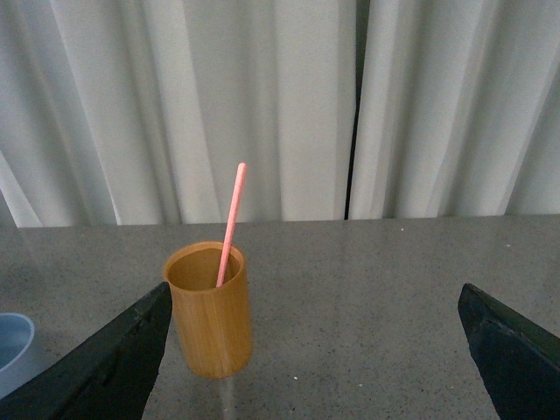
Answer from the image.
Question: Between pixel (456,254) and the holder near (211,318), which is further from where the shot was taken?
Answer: pixel (456,254)

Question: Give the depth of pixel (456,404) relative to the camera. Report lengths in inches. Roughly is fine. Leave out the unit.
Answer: 14

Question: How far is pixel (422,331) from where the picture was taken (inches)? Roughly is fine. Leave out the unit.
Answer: 17

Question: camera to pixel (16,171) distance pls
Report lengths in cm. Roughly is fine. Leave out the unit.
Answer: 59

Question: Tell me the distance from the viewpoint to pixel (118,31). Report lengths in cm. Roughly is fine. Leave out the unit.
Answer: 50

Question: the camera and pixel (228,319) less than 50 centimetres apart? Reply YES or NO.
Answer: YES

